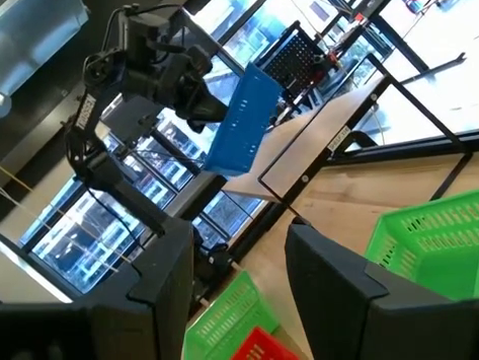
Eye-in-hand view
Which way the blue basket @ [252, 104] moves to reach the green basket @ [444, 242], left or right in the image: right.
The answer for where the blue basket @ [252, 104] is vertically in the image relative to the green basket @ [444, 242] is up.
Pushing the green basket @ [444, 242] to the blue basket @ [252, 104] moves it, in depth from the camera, farther
